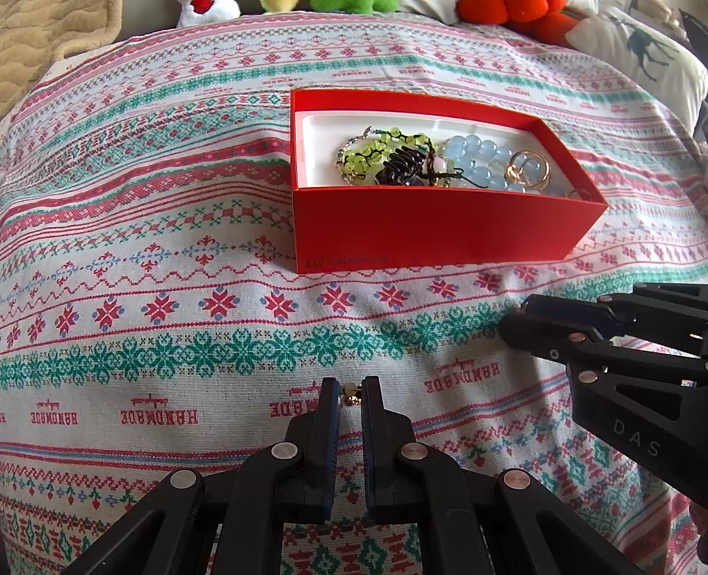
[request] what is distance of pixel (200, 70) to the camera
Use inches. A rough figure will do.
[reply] Approximately 10 in.
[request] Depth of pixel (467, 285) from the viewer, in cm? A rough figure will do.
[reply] 17 cm or so.
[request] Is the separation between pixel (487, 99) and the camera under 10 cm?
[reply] no
